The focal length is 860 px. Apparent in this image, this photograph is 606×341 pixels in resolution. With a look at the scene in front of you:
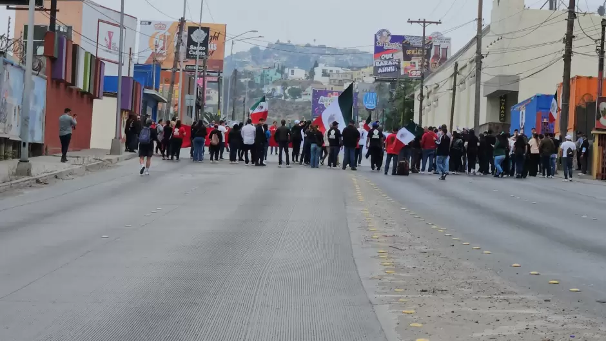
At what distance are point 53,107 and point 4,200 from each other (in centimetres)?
1558

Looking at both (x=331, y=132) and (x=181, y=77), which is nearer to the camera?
(x=331, y=132)

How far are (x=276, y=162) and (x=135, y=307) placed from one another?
27.9 m

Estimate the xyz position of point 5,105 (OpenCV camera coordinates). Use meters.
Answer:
(-9.35, -2.05, 27.05)

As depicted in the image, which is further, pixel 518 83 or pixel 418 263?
pixel 518 83

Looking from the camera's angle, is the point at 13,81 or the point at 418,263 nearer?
the point at 418,263

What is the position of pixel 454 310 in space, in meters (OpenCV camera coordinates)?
(1.33, 1.23, 7.56)

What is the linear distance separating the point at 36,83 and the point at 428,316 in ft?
81.5

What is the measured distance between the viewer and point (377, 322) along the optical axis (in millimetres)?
7082

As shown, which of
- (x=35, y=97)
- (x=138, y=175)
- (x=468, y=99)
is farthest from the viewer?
(x=468, y=99)

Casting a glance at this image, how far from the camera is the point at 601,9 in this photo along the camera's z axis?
61.0m

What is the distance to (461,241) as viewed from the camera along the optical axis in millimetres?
12484

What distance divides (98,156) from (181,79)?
91.3 ft

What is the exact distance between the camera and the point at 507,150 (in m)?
29.9

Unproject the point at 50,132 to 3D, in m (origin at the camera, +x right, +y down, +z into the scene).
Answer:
(-9.40, -1.42, 32.06)

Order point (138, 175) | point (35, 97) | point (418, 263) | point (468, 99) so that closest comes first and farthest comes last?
point (418, 263), point (138, 175), point (35, 97), point (468, 99)

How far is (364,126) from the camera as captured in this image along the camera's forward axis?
3444 centimetres

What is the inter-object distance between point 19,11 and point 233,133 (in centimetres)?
4736

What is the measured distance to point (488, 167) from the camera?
31.9 meters

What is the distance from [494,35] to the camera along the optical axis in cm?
6425

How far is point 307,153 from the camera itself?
32.8m

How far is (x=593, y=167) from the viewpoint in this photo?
110 ft

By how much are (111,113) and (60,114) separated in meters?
13.7
